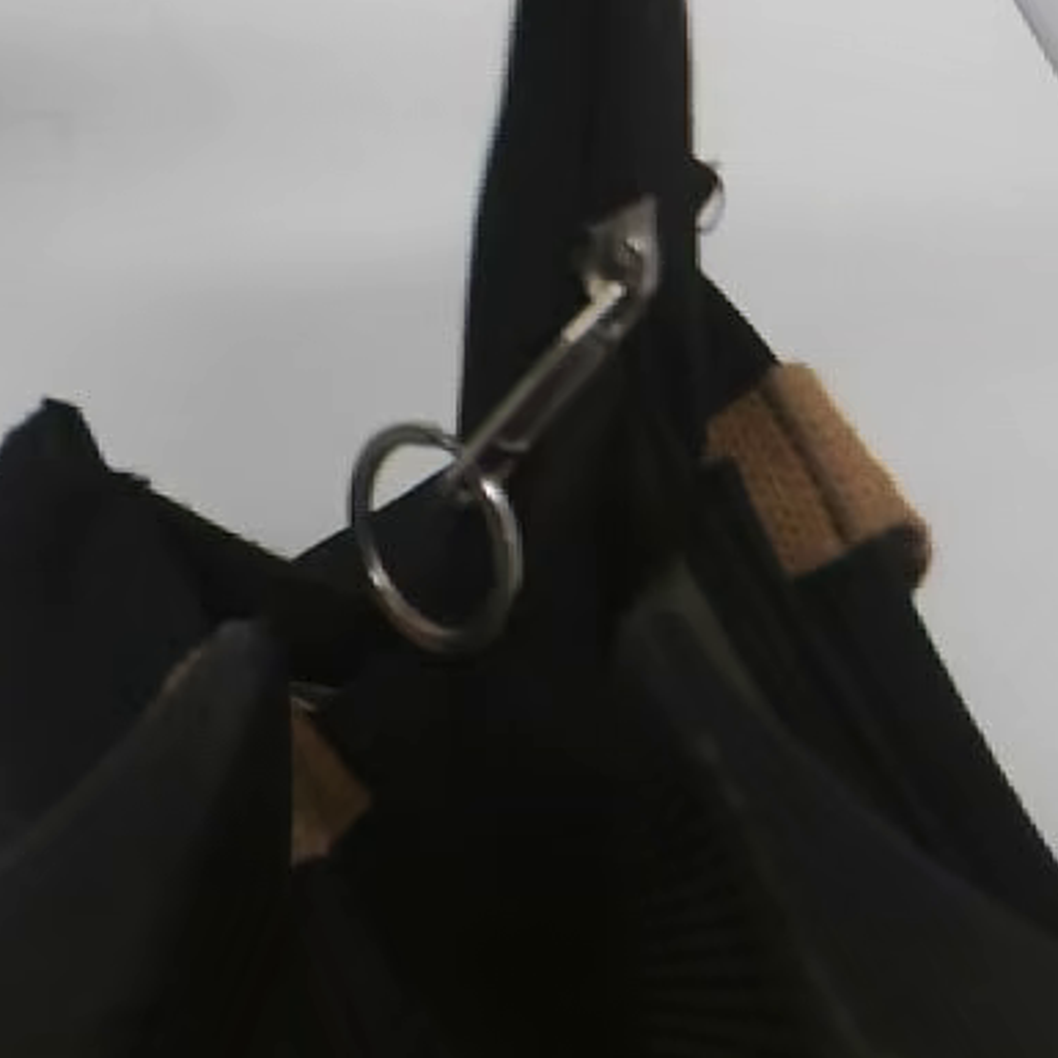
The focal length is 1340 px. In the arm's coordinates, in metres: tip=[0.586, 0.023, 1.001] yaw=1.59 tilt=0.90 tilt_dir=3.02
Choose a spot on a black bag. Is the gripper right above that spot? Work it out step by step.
Black bag: pixel (674, 869)
Going straight down, the gripper lands at: (277, 975)
Gap right in the image ~ 0.012 m
Gap up in the image ~ -0.015 m, after correcting for the viewing angle (in raw pixels, the point is above the landing spot)
Image right, in the arm's axes = (cos(yaw), sin(yaw)) = (cos(1.59), sin(1.59)) = (-0.019, 1.000)
Image up, in the arm's axes = (-sin(yaw), cos(yaw)) = (-1.000, -0.019)
Move = gap right * image right + gap up * image up = 0.012 * (-0.019, 1.000) + (-0.015) * (-1.000, -0.019) = (0.015, 0.012) m
Target = tip + move = (0.586, 0.023) + (0.015, 0.012) = (0.601, 0.035) m
Distance to move = sqrt(0.015**2 + 0.012**2) = 0.019 m
Lined up (within 0.02 m)? 0.019 < 0.02, so yes
